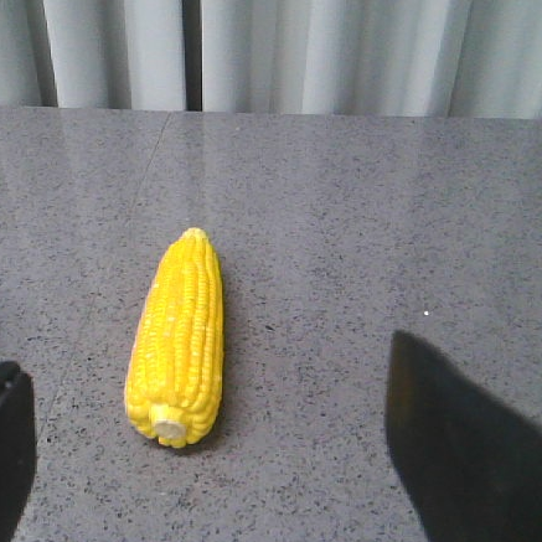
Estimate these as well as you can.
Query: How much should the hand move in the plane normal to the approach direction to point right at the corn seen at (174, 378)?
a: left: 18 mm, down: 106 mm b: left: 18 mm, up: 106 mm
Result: a: left: 18 mm, down: 106 mm
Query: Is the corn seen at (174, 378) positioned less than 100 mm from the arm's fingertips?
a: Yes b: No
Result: b: No
